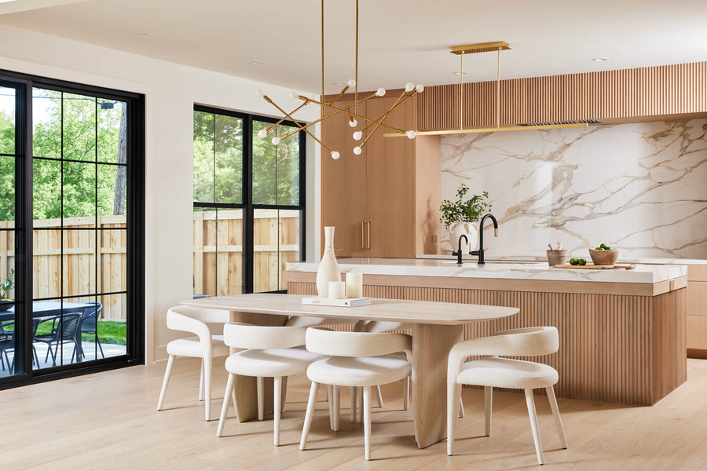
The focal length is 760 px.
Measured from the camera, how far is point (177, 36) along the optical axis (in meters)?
5.37

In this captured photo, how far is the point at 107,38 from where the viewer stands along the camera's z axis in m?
5.46

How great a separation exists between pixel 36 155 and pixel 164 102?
3.89ft

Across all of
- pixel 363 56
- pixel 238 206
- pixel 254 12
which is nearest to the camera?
pixel 254 12

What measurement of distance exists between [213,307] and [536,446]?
1.82 metres

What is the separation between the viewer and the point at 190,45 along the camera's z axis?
223 inches

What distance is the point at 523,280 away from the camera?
4.95 meters

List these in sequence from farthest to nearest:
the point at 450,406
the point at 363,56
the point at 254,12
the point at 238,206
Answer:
the point at 238,206 → the point at 363,56 → the point at 254,12 → the point at 450,406

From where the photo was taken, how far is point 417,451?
3.68 metres

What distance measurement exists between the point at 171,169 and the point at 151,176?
0.77 feet

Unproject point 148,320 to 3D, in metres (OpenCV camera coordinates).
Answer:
(-1.64, 0.68, 6.08)

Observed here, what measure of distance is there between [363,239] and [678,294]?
10.6 feet

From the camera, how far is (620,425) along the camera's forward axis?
415cm

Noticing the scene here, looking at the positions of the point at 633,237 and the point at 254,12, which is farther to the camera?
the point at 633,237

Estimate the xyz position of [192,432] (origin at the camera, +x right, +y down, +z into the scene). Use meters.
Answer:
(-0.85, 1.04, 4.01)

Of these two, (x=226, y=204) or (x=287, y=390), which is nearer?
(x=287, y=390)

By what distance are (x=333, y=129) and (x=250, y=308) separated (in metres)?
4.01

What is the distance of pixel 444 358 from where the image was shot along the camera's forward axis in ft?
12.6

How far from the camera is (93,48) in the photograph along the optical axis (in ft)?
18.5

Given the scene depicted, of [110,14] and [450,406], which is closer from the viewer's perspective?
[450,406]

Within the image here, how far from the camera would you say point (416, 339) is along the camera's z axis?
3721 mm

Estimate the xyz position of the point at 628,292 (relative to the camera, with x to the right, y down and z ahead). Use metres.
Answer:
(1.67, 0.34, 4.60)

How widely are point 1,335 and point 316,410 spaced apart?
2.31 metres
